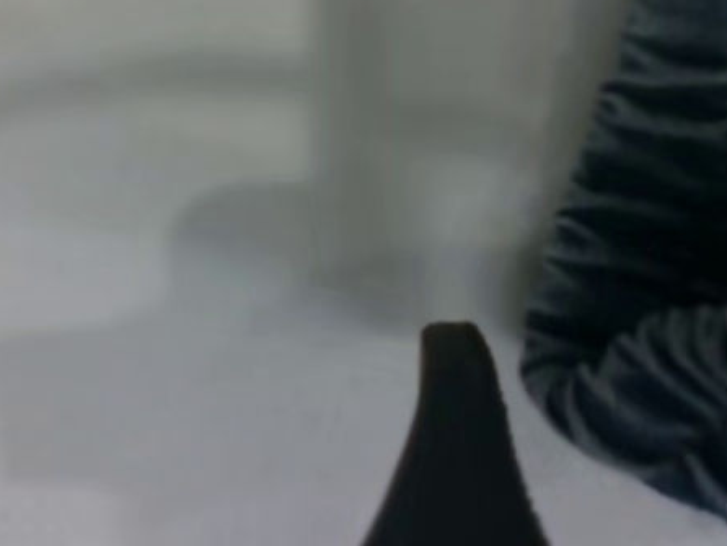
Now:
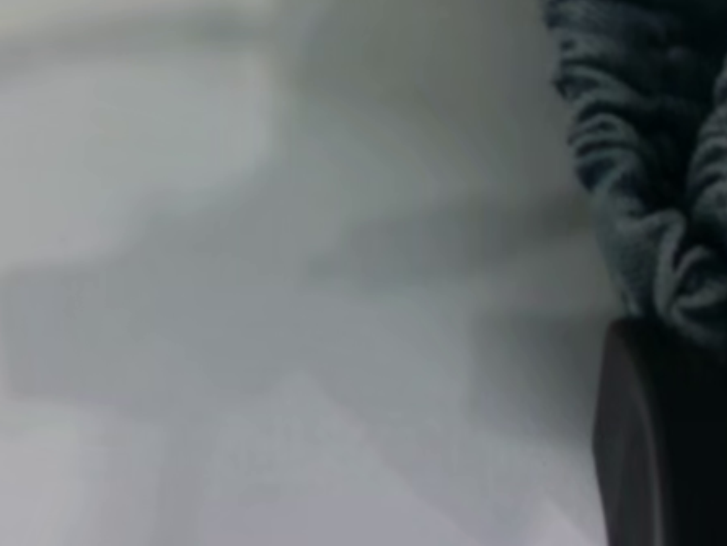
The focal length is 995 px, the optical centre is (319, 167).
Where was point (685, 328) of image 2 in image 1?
moved
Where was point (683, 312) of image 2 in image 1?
moved
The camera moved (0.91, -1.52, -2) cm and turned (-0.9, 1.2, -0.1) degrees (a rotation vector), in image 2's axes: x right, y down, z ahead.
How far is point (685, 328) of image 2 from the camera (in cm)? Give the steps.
In image 1: it moved, so can't triangulate
Depth by eye ≈ 11.6 cm
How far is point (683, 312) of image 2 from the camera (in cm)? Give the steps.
In image 1: it moved, so can't triangulate
Depth by eye ≈ 11.6 cm
